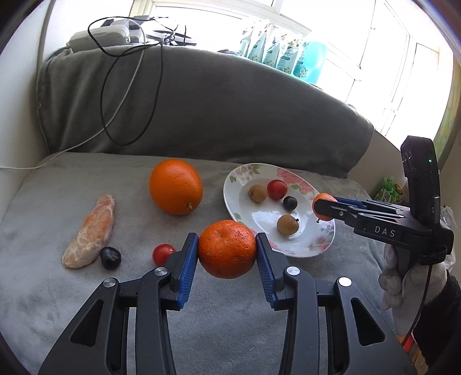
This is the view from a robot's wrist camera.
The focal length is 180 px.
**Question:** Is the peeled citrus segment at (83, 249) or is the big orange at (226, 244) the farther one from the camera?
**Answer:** the peeled citrus segment

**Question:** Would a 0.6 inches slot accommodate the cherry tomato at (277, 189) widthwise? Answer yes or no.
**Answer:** no

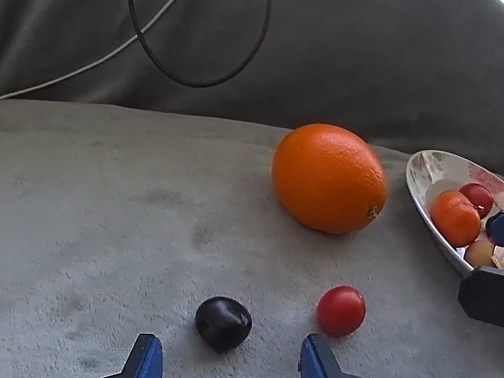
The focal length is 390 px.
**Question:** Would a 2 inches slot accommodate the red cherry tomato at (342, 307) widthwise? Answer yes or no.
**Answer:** yes

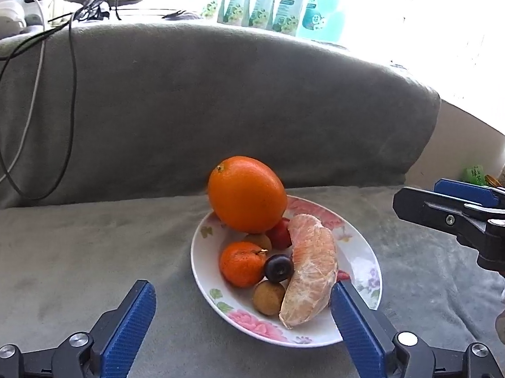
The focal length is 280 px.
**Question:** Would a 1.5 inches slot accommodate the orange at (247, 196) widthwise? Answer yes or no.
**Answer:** no

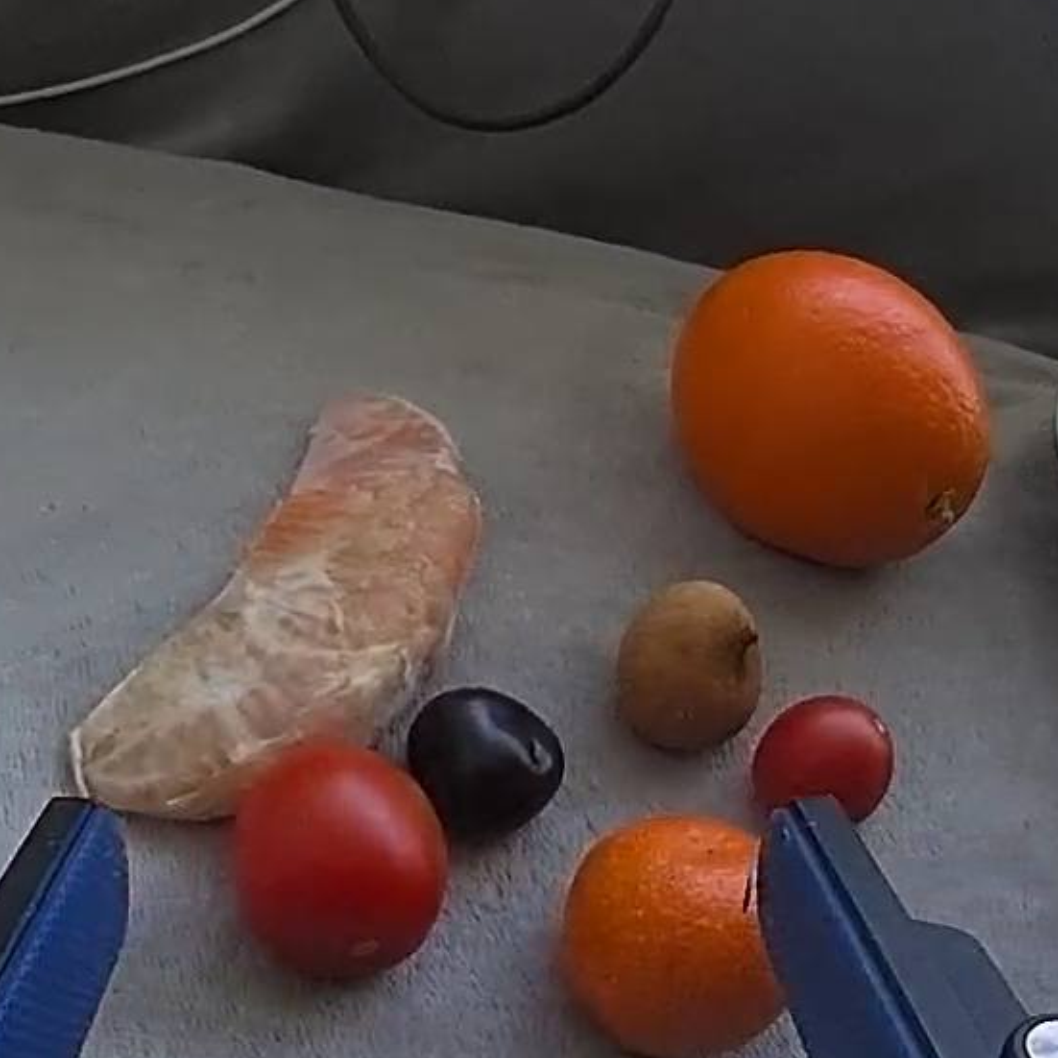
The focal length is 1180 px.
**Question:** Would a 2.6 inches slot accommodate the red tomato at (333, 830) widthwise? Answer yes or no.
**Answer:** yes

